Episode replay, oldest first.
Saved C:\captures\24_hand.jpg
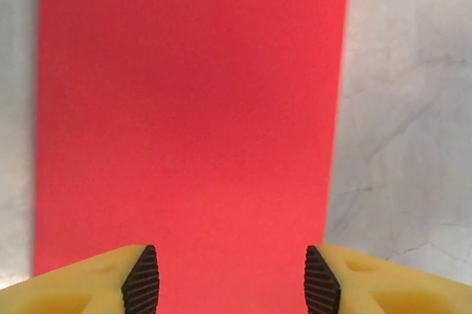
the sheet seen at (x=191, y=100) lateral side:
Left.
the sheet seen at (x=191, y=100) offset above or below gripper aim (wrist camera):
0.005 meters up.
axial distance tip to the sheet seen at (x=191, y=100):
0.079 meters.
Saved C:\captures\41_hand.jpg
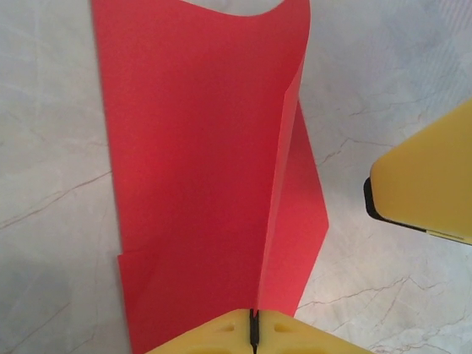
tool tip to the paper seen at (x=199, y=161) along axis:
0.053 meters.
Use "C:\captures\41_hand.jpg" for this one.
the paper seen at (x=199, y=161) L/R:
Left.
